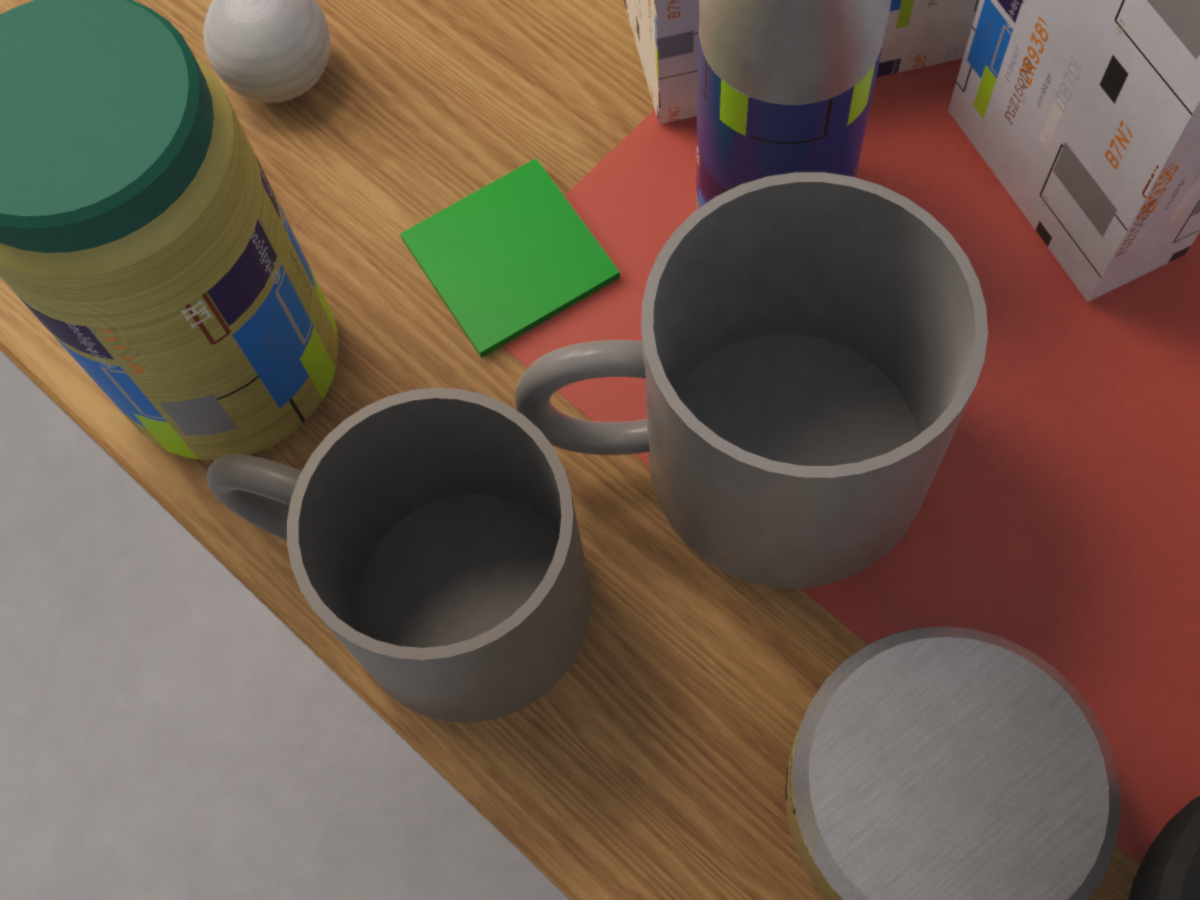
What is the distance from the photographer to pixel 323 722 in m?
1.179

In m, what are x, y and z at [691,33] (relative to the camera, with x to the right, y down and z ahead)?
(0.029, -0.133, 0.449)

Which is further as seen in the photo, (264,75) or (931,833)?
(264,75)

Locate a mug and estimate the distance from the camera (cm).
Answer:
[789,374], 44.7 cm

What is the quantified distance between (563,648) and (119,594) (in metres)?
0.932

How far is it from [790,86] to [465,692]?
18.4 centimetres

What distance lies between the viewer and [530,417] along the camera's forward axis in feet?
1.291

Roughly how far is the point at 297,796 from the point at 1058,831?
2.942ft

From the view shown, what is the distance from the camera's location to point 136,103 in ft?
1.087

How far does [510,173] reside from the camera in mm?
481

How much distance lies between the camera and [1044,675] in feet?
1.231

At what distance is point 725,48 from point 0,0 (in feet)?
1.010

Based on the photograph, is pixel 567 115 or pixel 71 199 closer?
pixel 71 199

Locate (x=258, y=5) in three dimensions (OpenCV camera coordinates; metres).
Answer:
(-0.113, -0.148, 0.467)

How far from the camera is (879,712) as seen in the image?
14.72 inches

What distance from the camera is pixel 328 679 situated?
3.914 ft

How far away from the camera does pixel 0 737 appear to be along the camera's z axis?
118.9cm

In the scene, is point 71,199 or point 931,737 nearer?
point 71,199

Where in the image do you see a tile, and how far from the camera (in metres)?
(509,257), 0.469 metres
